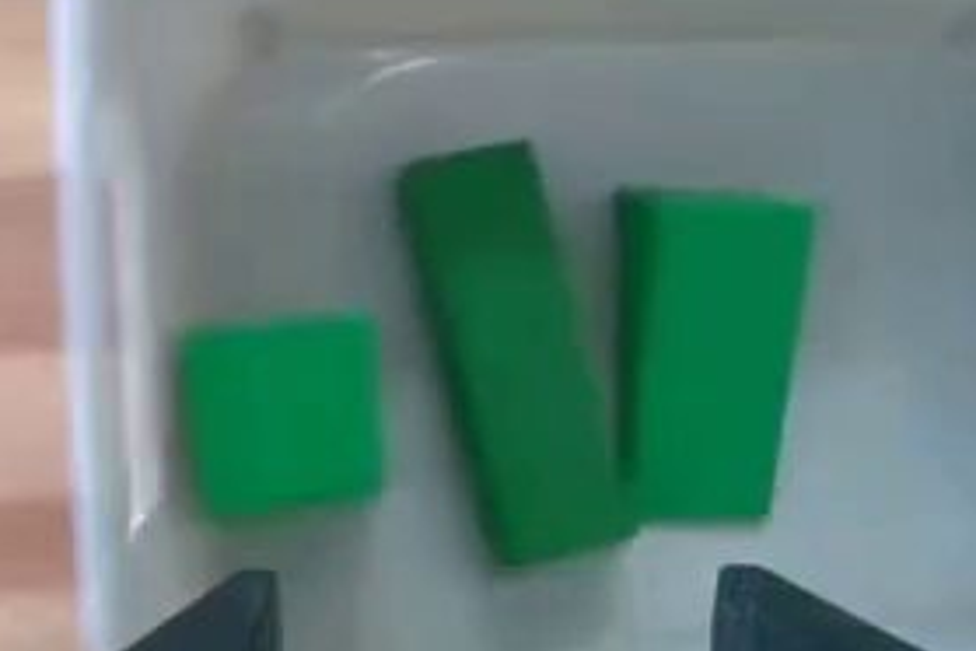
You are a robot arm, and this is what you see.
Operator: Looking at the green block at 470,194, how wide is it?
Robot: The green block at 470,194: about 2.5 cm.
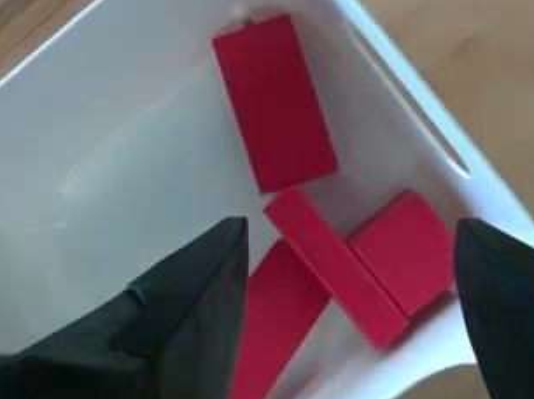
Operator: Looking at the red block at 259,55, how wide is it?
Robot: The red block at 259,55: about 3.0 cm.
